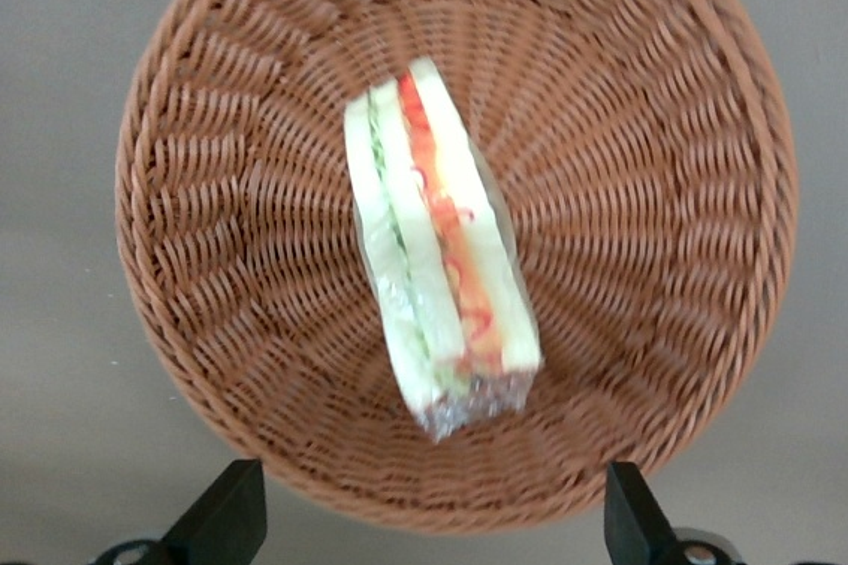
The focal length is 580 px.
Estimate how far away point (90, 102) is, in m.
0.285
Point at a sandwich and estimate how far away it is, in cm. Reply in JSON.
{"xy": [434, 269], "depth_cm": 19.1}
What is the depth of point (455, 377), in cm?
18.5
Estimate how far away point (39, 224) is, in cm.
29.9
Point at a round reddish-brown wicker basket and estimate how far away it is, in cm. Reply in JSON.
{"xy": [643, 187], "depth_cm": 28.2}
